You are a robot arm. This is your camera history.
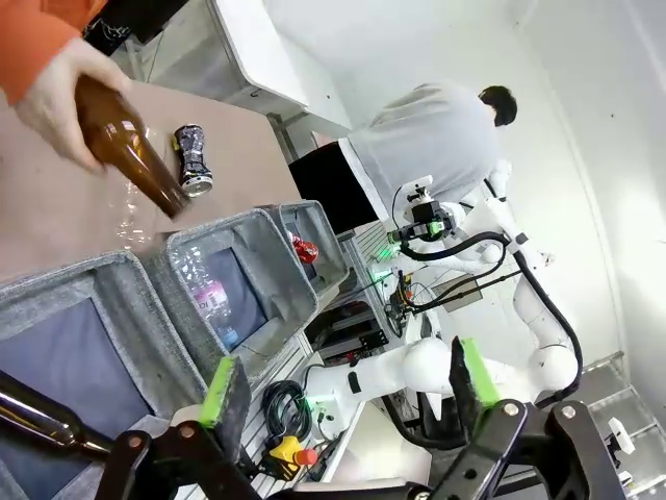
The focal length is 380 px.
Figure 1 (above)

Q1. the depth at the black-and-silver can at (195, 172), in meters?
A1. 0.62

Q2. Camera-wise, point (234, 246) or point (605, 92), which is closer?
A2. point (234, 246)

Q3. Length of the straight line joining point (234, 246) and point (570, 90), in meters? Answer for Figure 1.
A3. 2.95

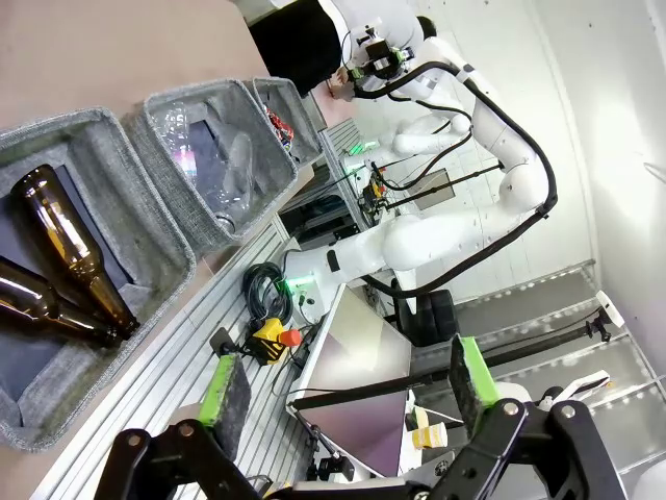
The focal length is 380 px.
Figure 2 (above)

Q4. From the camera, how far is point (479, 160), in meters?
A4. 3.29

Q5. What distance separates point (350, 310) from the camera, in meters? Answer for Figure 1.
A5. 2.34

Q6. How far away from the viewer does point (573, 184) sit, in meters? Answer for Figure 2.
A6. 3.09

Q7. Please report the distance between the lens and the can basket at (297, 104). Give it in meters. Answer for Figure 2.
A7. 0.94

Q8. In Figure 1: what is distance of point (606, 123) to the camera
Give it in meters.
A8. 2.04

